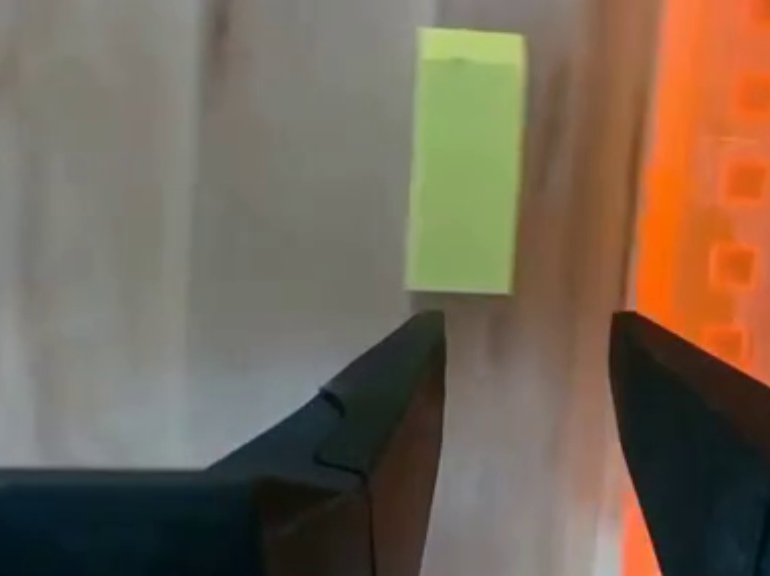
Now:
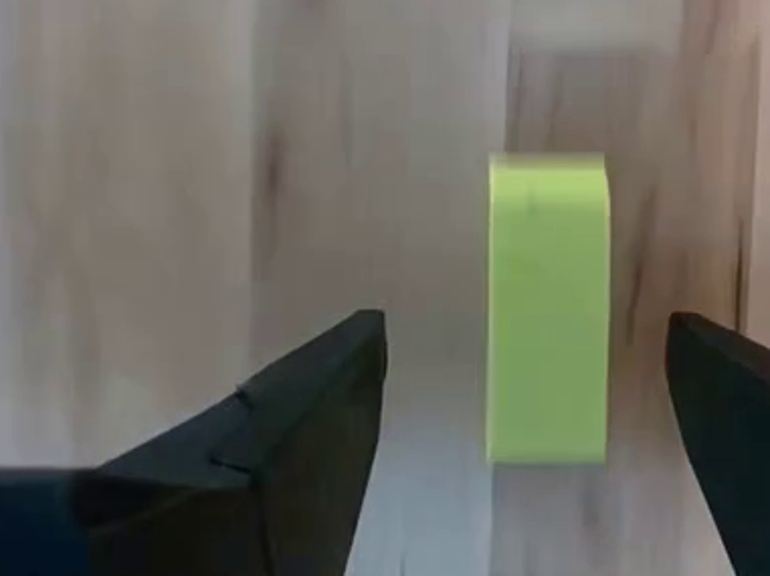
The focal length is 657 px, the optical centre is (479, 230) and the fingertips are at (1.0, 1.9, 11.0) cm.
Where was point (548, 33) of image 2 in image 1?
out of view
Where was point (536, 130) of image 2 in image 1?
[463, 6]
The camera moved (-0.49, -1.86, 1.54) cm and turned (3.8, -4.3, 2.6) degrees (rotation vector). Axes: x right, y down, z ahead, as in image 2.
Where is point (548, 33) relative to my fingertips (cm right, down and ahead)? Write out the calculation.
In image 1: out of view, so can't triangulate
Depth by eye: about 11.4 cm
Right of the camera = (x - centre x) * depth / focal length = (548 - 479) * 11.4 / 657 = 1.2 cm
Down from the camera = (y - centre y) * depth / focal length = (33 - 230) * 11.4 / 657 = -3.4 cm
From the fingertips = (right, down, depth) - fingertips = (1.2, -3.4, 11.4) - (1.0, 1.9, 11.0) = (0.2, -5.3, 0.4) cm
Is that point where the fingertips would close? no
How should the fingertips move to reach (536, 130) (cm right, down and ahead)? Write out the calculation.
In image 1: (463, 6)
Lens distortion: small
Without the rotation = (463, 6) rotated by (-3.8, 4.3, -2.6) degrees = (503, 53)
Shift in y = 53 - 130 = -77 px
Pixels from centre = 53 - 230 = -177 px
Depth = (focal length * move down - pixels from centre * move ahead) / shift = (657 * (-1.86) - (-177) * 1.54) / (-77) = (-1222.02 - (-272.58)) / (-77) = -949.44 / (-77) = 12.3 cm
Right of the camera = (x - centre x) * depth / focal length = (536 - 479) * 12.3 / 657 = 1.1 cm
Down from the camera = (y - centre y) * depth / focal length = (130 - 230) * 12.3 / 657 = -1.9 cm
From the fingertips = (right, down, depth) - fingertips = (1.1, -1.9, 12.3) - (1.0, 1.9, 11.0) = (0.1, -3.8, 1.3) cm
Is that point where the fingertips would close? no
